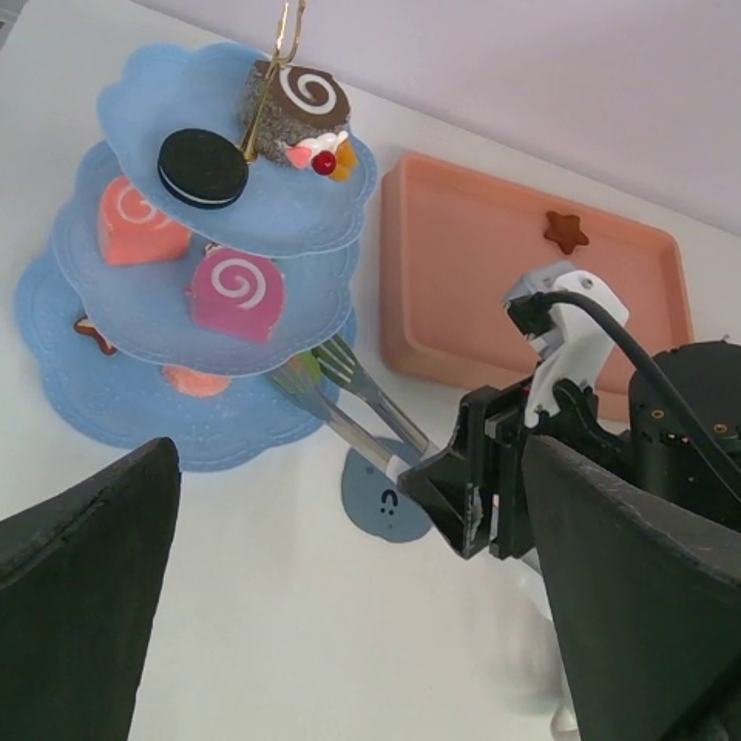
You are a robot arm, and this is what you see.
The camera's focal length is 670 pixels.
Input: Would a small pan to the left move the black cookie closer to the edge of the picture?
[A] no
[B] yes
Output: A
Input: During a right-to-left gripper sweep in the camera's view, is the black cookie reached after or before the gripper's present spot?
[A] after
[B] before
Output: A
